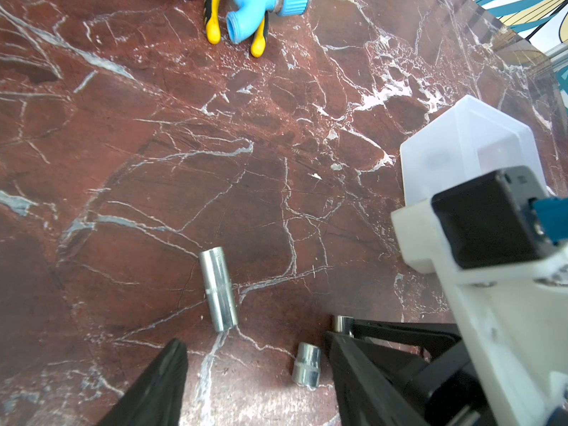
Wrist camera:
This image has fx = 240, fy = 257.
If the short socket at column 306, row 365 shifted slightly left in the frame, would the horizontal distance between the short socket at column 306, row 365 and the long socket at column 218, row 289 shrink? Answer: yes
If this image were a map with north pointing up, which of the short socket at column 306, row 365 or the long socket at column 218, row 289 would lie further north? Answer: the long socket
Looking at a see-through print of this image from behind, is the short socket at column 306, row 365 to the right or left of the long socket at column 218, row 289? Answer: left
